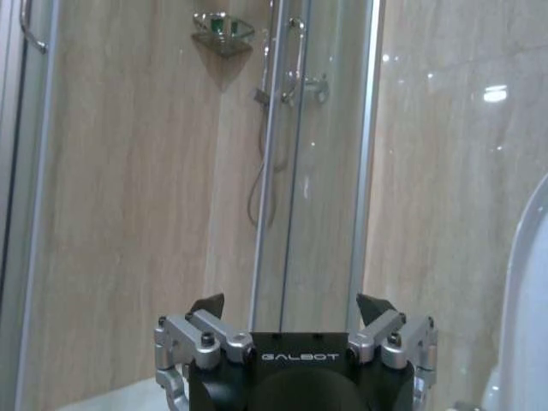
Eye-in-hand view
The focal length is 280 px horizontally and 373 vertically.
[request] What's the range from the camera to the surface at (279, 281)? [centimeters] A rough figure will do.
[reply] Roughly 70 centimeters from the viewpoint.
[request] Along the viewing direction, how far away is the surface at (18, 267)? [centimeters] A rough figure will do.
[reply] Roughly 63 centimeters from the viewpoint.
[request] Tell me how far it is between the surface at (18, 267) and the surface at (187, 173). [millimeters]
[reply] Just about 803 millimeters.
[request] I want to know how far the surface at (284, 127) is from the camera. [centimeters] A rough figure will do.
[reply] Close to 69 centimeters.
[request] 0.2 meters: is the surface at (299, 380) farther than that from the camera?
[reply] No.
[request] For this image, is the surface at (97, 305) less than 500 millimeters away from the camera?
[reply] No.
